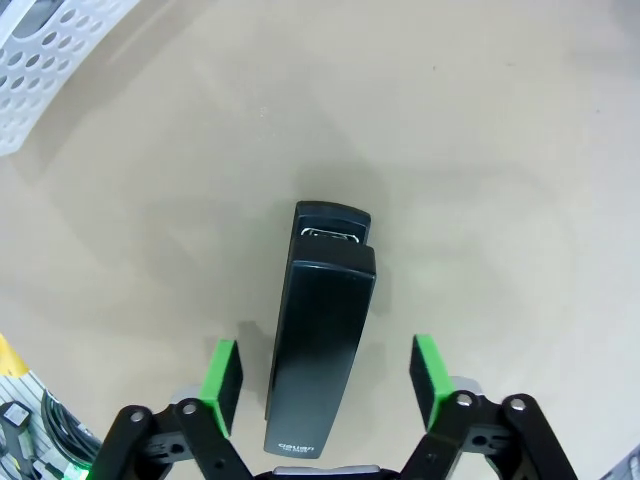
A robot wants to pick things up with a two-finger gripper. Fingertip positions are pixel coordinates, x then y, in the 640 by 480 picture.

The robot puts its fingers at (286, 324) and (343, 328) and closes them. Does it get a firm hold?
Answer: No

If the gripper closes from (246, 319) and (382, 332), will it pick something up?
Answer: Yes

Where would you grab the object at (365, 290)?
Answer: [[252, 338], [367, 355]]

